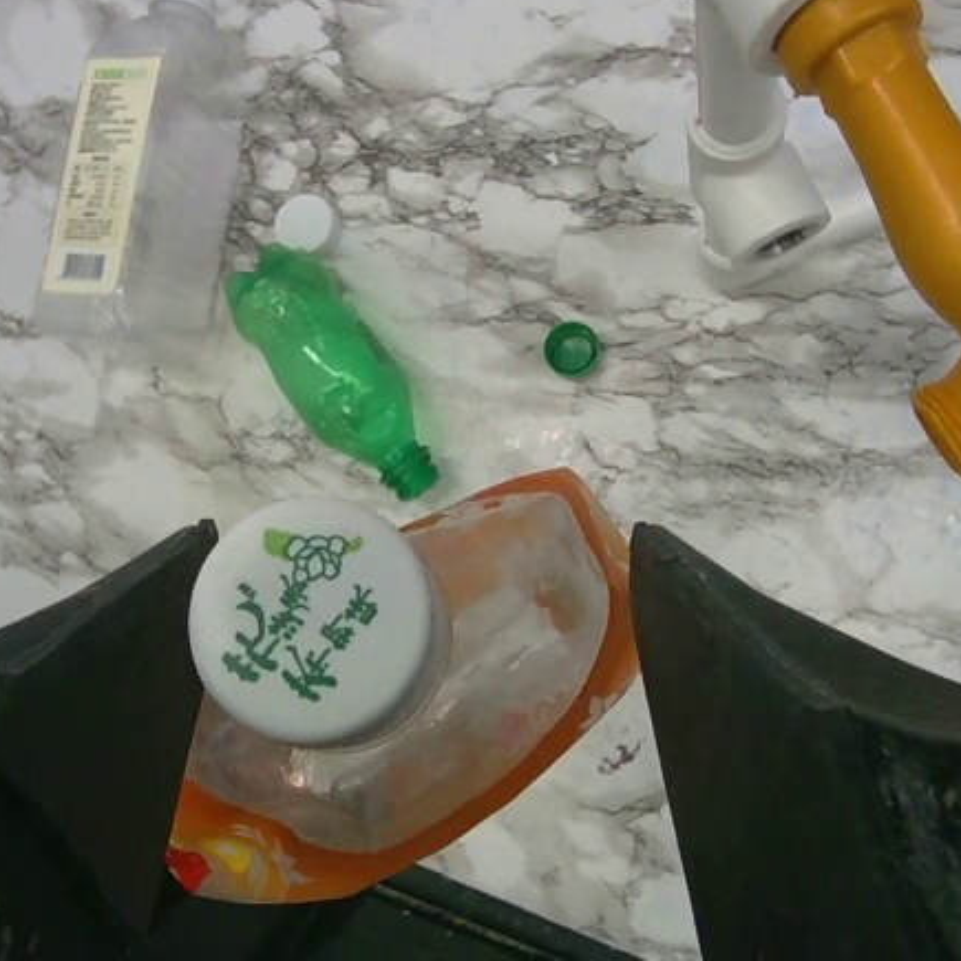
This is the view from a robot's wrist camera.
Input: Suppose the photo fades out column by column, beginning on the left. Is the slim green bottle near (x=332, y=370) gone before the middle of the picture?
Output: yes
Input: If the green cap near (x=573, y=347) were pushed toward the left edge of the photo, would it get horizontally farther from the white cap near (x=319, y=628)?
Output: no
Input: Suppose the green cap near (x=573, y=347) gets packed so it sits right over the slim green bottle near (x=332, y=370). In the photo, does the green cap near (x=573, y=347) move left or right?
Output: left
